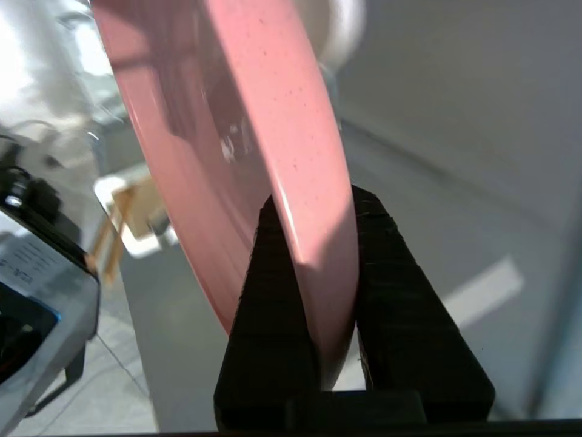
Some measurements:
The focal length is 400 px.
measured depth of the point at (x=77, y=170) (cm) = 75.8
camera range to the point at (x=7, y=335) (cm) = 70.8
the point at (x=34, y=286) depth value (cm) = 67.3
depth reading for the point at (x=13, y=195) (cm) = 62.7
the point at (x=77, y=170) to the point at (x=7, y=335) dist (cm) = 33.0
